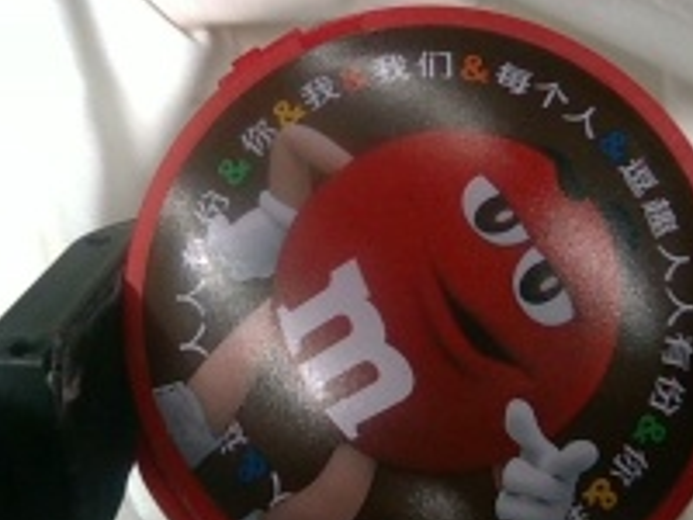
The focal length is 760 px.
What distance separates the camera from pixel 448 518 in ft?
0.26

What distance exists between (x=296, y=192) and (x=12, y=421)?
0.118 ft

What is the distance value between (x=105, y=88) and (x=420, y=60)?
13.0cm

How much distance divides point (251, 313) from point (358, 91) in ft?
0.09

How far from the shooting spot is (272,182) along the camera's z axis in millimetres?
82

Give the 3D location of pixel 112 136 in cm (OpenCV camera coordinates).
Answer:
(-5.8, -3.1, 18.6)

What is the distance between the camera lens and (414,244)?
81mm

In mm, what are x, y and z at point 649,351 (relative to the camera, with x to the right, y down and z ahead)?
(32, 10, 81)

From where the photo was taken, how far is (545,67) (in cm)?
8.1

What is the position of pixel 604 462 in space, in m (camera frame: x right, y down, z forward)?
(0.027, 0.021, 0.080)

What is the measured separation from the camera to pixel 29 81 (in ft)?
0.60

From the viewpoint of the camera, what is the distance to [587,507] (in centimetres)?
8.0

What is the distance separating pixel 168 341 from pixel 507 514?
4.1 centimetres

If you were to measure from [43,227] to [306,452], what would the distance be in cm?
11.6

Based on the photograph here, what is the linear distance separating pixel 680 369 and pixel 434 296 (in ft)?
0.09

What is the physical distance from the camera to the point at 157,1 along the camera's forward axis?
20.2 cm

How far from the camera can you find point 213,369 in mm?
82

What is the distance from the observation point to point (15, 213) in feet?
0.57
